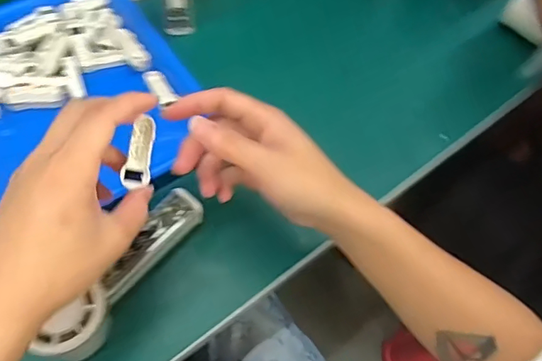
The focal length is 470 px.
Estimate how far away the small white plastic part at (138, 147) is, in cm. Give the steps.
Opposite edges: (142, 114), (133, 190)
Real span ≈ 5.2 cm
Span in the image = √((142 - 133)² + (190 - 114)²) = 77 px
Depth = focal length · real span / span in the image = 470 · 5.2 / 77 = 31.7 cm
